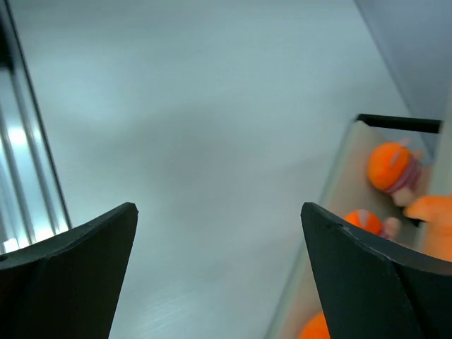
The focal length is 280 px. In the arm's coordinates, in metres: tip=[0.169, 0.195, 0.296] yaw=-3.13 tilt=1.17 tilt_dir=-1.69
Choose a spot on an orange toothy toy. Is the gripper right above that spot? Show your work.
Orange toothy toy: at (396, 172)
Spot straight below the gripper: (164, 235)
Error right in the picture ≈ 0.350 m
Error up in the picture ≈ 0.100 m
Picture right, in the arm's axes = (cos(yaw), sin(yaw)) = (cos(-3.13), sin(-3.13)) = (-1.000, -0.012)
Picture up, in the arm's axes = (-sin(yaw), cos(yaw)) = (0.012, -1.000)
Move = error right · picture right + error up · picture up = 0.350 · (-1.000, -0.012) + 0.100 · (0.012, -1.000) = (-0.349, -0.104) m
Goal = tip + move = (0.169, 0.195) + (-0.349, -0.104) = (-0.180, 0.091) m
Length of the move = √((-0.349)² + (-0.104)²) = 0.364 m
Lined up (within 0.02 m)? 0.364 ≥ 0.02, so no
